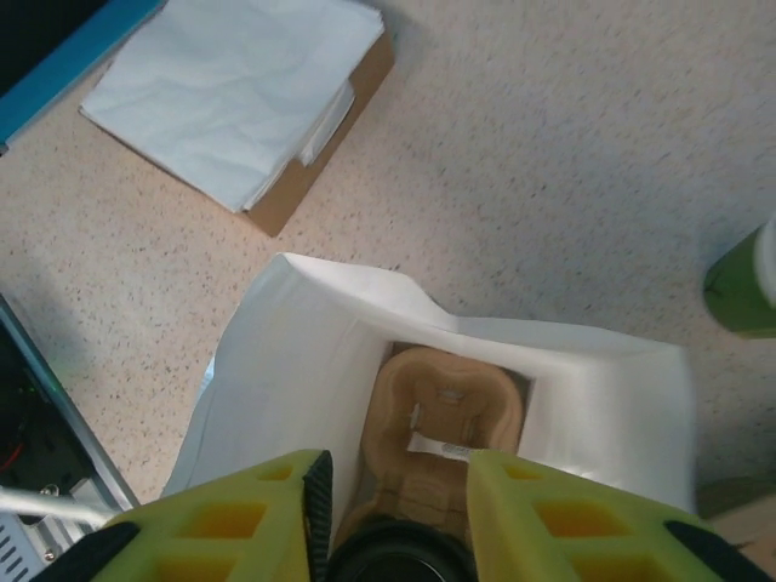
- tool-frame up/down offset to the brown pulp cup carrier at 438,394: down by 16.1 cm
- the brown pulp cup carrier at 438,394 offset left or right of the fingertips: right by 3.5 cm
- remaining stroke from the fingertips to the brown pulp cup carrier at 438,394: 23.0 cm
